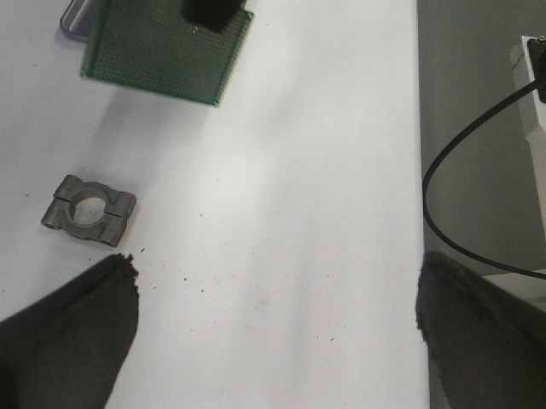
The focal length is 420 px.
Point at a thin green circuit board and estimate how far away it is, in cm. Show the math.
Position in the image: (142, 46)
Endpoints: (92, 27), (234, 58)
Apparent span = √((234 - 92)² + (58 - 27)²) = 145 px
Real span ≈ 7.1 cm
Distance from the camera = focal length · real span / apparent span = 420 · 7.1 / 145 = 20.6 cm
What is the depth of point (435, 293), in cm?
9.5
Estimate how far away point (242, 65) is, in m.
0.382
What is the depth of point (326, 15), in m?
0.424
